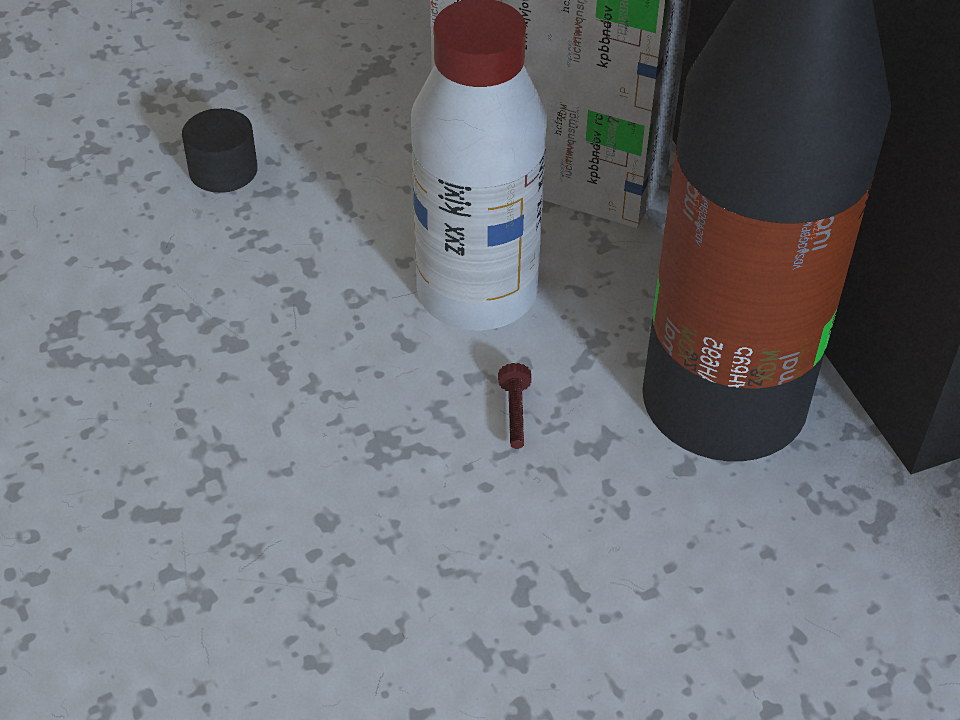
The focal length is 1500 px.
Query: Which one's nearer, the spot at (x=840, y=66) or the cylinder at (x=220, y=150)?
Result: The spot at (x=840, y=66).
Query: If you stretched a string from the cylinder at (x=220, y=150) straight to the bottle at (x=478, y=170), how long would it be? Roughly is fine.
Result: Around 6 inches.
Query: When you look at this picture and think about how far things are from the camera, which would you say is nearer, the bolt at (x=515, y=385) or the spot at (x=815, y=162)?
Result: The spot at (x=815, y=162) is the nearer one.
